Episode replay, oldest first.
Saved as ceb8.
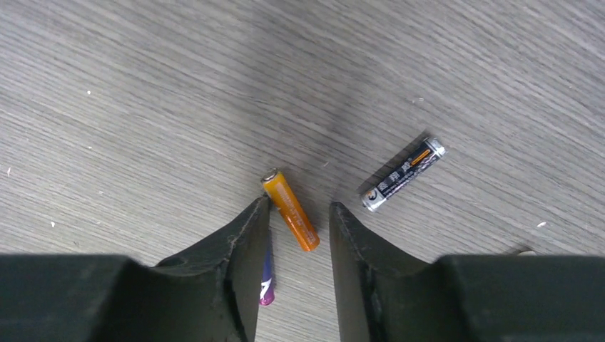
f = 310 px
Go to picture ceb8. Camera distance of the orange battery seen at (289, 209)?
Approximately 14.7 cm
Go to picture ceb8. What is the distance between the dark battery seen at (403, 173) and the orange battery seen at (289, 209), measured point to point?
Approximately 5.4 cm
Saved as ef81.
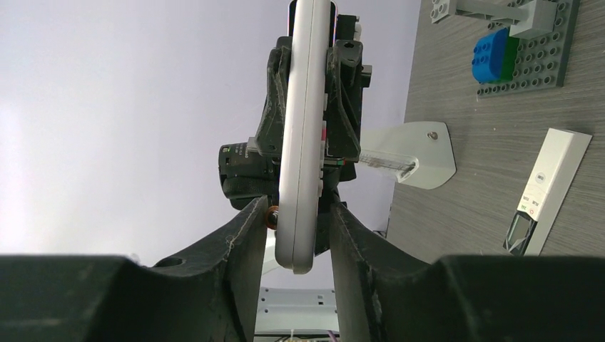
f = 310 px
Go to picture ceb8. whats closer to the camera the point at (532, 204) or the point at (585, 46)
The point at (585, 46)
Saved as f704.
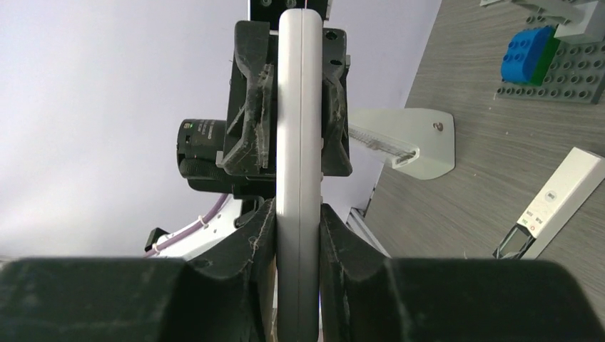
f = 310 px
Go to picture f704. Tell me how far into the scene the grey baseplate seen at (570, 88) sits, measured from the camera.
Approximately 34.3 cm
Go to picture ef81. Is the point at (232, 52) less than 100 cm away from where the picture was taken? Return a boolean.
True
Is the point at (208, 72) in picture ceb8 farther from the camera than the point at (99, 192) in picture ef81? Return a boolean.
False
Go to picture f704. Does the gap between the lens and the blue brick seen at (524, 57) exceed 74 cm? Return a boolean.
False
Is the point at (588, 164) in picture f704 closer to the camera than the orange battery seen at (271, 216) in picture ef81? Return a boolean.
False
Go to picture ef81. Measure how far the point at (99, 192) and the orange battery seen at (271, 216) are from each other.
Approximately 76.2 cm
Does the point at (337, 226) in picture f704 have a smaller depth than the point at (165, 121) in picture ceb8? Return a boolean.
True
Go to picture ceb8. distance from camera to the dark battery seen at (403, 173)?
Approximately 13.4 cm
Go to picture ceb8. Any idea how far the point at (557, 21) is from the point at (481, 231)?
Approximately 9.7 cm
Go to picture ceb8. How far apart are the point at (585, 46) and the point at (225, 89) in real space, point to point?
Approximately 14.4 cm
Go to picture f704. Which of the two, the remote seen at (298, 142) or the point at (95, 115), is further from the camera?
The point at (95, 115)
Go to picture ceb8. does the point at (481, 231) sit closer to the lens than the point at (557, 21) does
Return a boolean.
False
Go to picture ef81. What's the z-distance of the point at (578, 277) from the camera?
Approximately 3.3 cm
